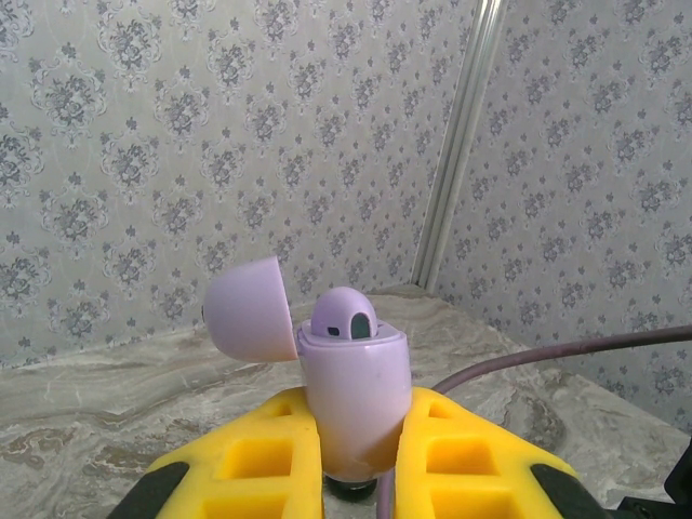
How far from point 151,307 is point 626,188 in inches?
28.92

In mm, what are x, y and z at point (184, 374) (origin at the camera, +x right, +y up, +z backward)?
(-203, -139, -513)

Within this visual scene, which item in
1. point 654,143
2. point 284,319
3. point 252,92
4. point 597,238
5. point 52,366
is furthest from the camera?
point 597,238

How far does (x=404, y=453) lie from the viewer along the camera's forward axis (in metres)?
0.065

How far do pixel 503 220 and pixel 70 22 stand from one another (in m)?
0.719

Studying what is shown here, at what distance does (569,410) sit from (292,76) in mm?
603

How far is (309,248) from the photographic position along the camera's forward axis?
2.396 ft

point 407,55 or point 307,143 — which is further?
point 407,55

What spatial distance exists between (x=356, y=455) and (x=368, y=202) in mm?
723

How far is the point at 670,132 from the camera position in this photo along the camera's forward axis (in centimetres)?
61.4

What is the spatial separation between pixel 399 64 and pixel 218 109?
1.090ft

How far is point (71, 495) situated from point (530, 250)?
74.8cm

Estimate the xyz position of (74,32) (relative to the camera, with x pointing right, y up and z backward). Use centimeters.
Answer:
(-27.7, 22.7, -42.0)

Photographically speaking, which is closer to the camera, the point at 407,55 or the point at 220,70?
the point at 220,70

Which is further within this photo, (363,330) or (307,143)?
(307,143)

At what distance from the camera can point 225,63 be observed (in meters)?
0.527

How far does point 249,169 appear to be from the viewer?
0.601 meters

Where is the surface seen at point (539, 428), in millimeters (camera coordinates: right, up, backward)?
(239, -214, -535)

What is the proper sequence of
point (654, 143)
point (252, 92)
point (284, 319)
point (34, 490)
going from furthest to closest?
point (654, 143) > point (252, 92) > point (34, 490) > point (284, 319)

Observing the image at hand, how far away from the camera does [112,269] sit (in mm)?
527

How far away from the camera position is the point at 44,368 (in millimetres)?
479

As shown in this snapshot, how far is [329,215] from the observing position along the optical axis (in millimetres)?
733

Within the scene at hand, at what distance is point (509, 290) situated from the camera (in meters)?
0.827
